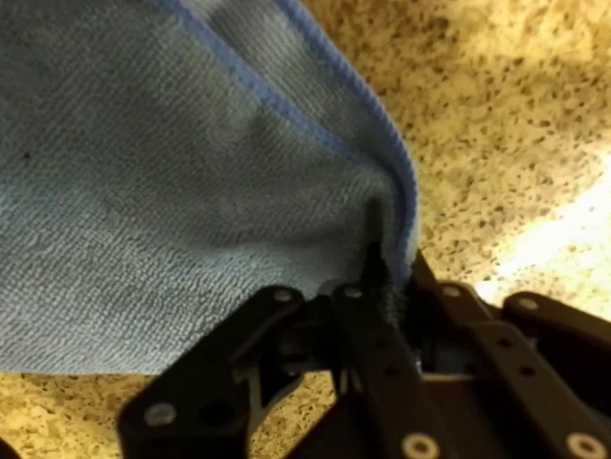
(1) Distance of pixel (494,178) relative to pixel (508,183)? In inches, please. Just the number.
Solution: 0.2
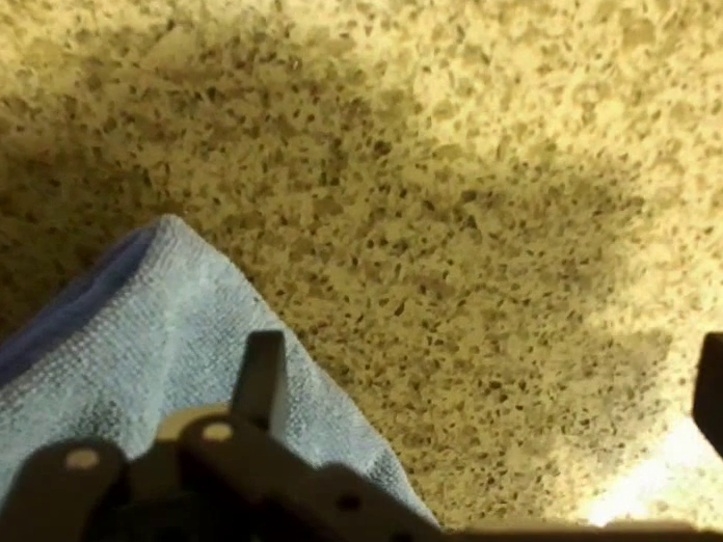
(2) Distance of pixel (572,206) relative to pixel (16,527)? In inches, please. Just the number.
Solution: 7.7
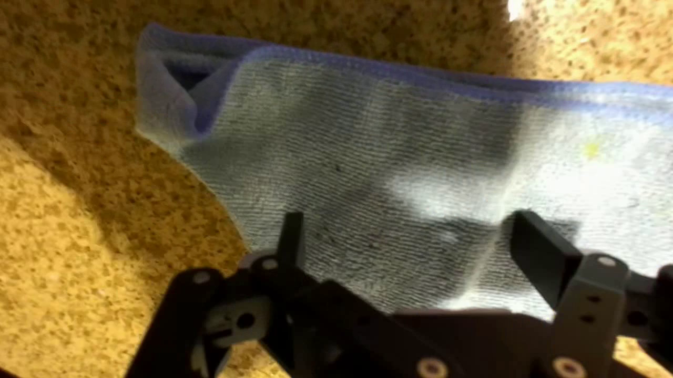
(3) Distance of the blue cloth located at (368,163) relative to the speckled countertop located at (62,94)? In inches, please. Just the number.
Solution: 6.3
